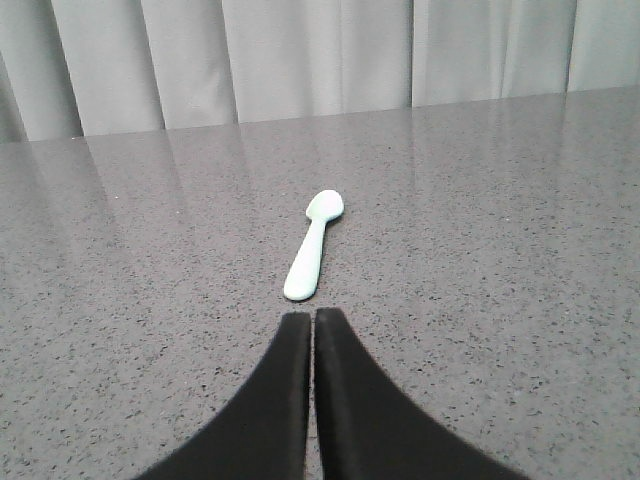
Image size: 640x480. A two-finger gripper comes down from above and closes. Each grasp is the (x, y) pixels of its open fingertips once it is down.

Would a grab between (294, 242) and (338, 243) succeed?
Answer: Yes

